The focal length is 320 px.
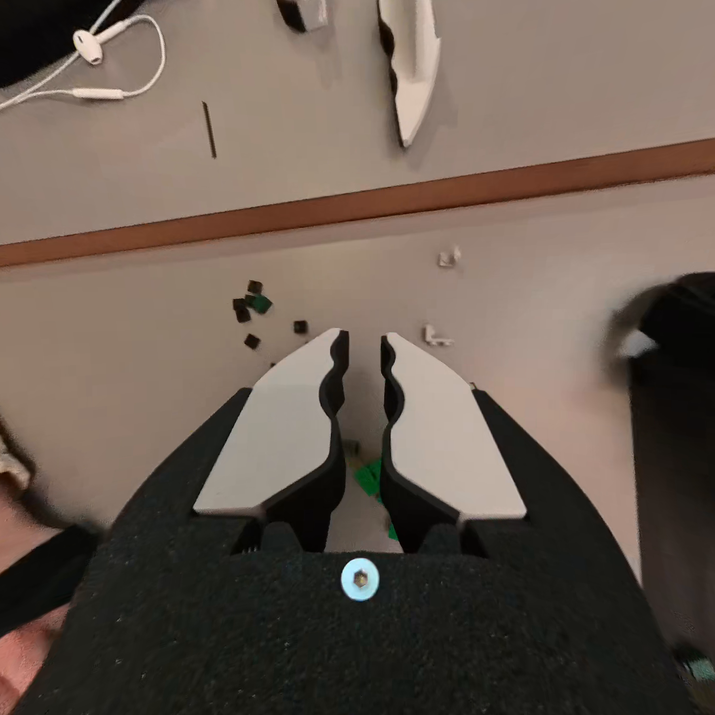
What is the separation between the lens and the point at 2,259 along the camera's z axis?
0.268m

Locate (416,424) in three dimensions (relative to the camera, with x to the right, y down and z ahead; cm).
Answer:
(1.5, 1.7, 8.2)

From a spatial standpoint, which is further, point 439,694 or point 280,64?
point 280,64

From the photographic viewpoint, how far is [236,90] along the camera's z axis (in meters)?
0.205

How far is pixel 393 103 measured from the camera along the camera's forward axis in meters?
0.181

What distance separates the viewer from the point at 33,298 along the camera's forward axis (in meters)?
0.275

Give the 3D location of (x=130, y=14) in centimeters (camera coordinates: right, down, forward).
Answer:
(-15.6, -23.7, 22.5)

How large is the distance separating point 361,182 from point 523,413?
0.164 m

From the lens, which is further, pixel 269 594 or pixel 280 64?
pixel 280 64

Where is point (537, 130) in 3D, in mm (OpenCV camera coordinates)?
(93, -117, 163)

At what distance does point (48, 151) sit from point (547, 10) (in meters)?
0.333

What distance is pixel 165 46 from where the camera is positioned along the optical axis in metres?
0.218

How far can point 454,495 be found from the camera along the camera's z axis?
6.5 centimetres

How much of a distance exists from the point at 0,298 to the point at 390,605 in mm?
402

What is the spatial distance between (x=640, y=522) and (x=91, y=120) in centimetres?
43.1

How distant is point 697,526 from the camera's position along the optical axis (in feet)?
0.535

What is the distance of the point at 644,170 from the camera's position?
0.168 m

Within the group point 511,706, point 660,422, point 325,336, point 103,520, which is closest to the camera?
point 511,706

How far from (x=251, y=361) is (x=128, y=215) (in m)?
0.126

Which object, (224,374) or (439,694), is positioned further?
(224,374)

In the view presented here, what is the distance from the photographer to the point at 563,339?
18.2cm

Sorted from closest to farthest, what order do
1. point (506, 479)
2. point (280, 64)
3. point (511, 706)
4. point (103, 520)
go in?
point (511, 706)
point (506, 479)
point (280, 64)
point (103, 520)

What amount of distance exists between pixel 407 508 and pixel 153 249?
0.272 metres
